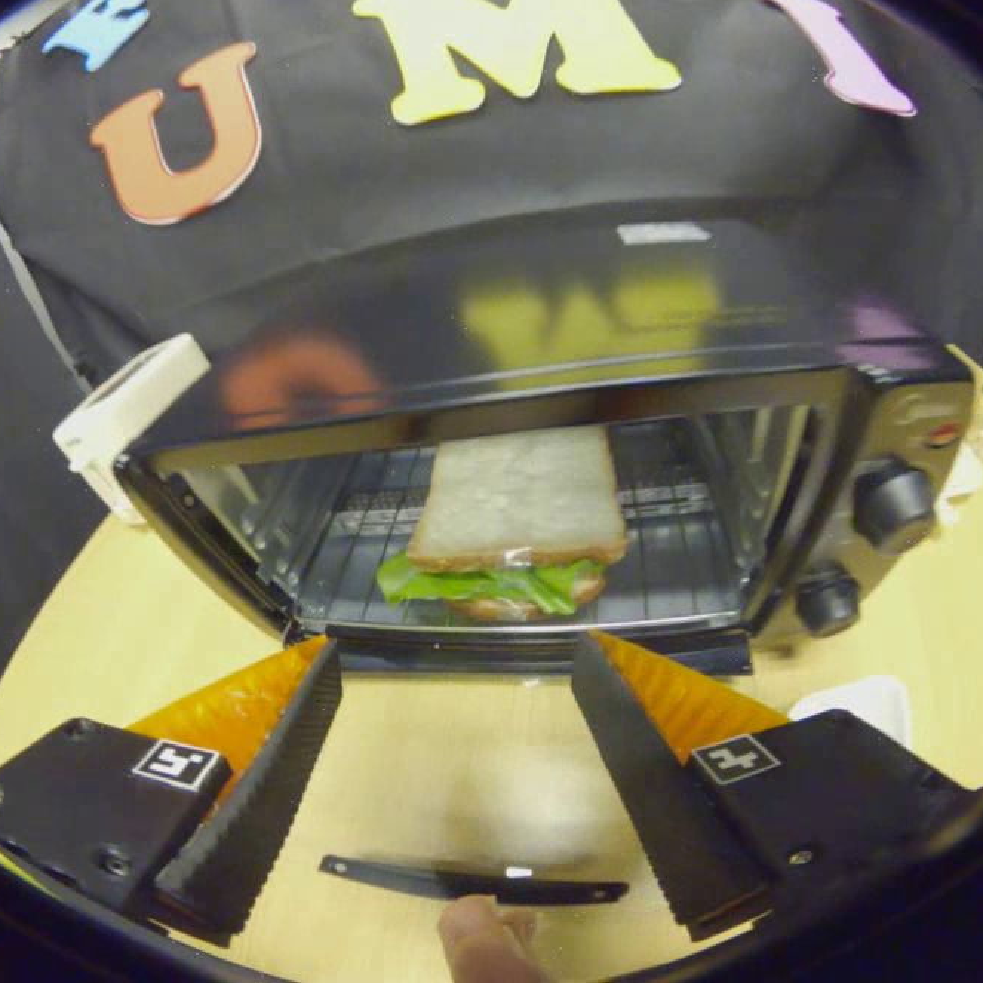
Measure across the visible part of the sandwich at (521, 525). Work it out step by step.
True size ≈ 13.4 cm
Edge pixels: (411, 538), (622, 515)
Size in pixels = sqrt((622 - 411)^2 + (538 - 515)^2) = 212 px
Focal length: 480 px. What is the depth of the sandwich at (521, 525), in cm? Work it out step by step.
Distance from the camera = focal length * true size / size in pixels = 480 * 13.4 / 212 = 30.3 cm
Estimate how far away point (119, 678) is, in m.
0.348
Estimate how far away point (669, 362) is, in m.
0.135
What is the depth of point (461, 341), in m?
0.195
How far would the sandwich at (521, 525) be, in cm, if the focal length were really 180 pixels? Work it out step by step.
Distance from the camera = focal length * true size / size in pixels = 180 * 13.4 / 212 = 11.4 cm
